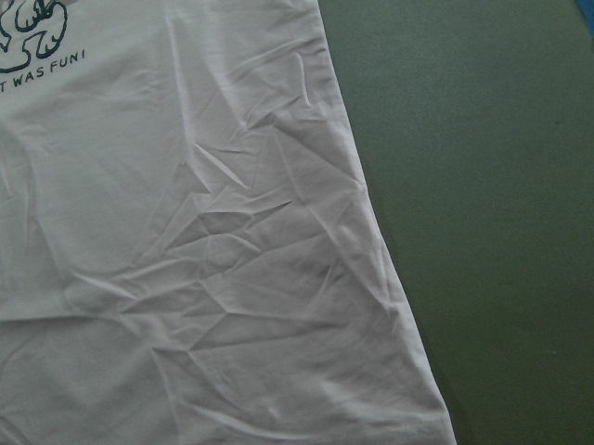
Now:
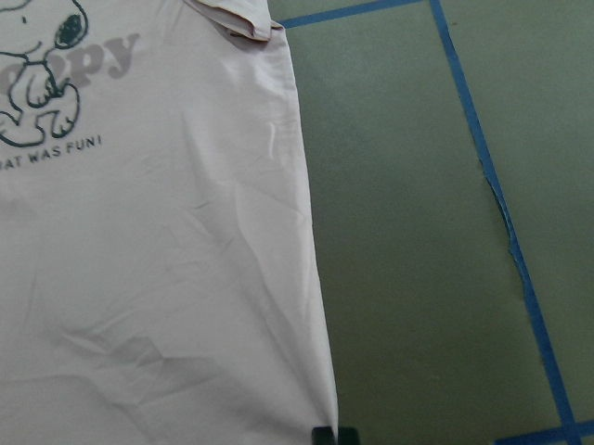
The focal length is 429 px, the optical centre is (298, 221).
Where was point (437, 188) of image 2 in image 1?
[532, 82]
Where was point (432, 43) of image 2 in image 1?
out of view
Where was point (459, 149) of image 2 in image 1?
[562, 29]
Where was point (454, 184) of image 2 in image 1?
[557, 74]
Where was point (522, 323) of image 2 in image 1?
out of view
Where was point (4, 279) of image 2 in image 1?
out of view
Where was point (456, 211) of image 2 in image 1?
[564, 111]
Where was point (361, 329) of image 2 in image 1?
[428, 281]
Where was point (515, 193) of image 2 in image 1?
out of view
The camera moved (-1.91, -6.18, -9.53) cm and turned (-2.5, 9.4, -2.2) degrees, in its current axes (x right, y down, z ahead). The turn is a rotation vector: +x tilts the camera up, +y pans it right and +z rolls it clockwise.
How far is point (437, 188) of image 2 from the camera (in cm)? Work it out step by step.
In image 1: (532, 82)
Lens distortion: small
Without the rotation = (532, 82) rotated by (2.5, -9.4, 2.2) degrees = (455, 79)
Shift in y = 79 − 188 = -109 px
Pixels from centre = 79 − 221 = -142 px
Depth = (focal length × move down − pixels from centre × move ahead) ÷ shift = (429 × (-6.18) − (-142) × (-9.53)) ÷ (-109) = (-2651.22 − 1353.26) ÷ (-109) = -4004.48 ÷ (-109) = 36.7 cm
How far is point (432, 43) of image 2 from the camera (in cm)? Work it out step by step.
In image 1: out of view, so can't triangulate
Depth ≈ 40.3 cm
